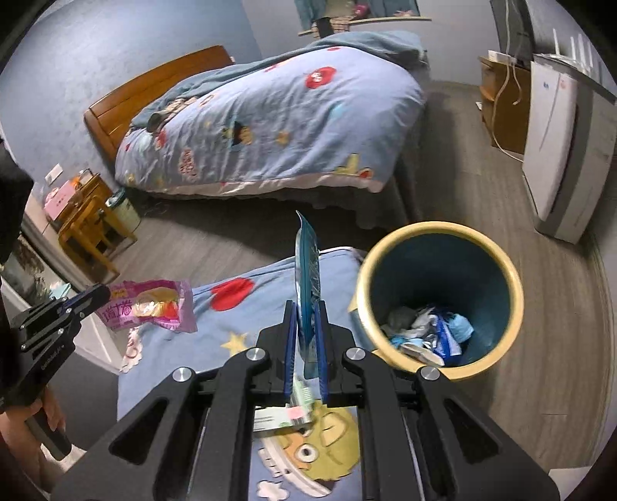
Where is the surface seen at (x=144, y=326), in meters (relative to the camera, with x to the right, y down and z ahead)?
(-0.345, 0.160, 0.407)

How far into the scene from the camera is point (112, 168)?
143.9 centimetres

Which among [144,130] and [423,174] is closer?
[423,174]

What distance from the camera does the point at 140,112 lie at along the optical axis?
1229 millimetres

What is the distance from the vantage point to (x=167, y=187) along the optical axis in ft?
3.39

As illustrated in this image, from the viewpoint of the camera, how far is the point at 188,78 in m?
1.35

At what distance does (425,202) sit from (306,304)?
0.82 metres

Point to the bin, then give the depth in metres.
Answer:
(440, 246), 0.376 metres

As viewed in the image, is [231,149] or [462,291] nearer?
[462,291]

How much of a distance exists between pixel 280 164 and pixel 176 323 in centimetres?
46.2

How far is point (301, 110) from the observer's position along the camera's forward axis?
0.46 metres

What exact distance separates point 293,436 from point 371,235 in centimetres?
62.6

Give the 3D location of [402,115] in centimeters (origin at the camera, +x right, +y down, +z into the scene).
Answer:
(16.3, -23.0, 32.7)

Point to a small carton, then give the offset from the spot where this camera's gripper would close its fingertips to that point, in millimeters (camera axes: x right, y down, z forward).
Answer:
(285, 418), offset (-25, 172, 115)

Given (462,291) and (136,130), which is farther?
(136,130)

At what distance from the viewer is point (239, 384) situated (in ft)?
0.21

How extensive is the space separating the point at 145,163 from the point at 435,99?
2.31 m

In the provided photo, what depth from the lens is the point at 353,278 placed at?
0.38 meters

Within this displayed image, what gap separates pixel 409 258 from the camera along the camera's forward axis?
399 mm

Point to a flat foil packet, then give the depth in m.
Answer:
[307,265], 0.131 m
